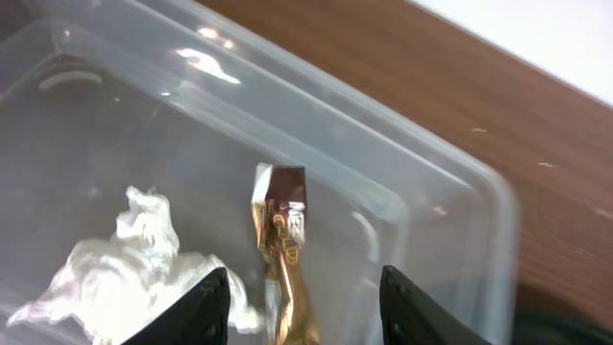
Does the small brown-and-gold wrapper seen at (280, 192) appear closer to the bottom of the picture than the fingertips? no
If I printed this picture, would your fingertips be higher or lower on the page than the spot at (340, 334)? higher
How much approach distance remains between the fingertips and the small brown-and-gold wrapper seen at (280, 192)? 10.1 cm
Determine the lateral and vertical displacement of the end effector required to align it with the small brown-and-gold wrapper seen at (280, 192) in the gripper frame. left: 1.7 cm, down: 2.5 cm
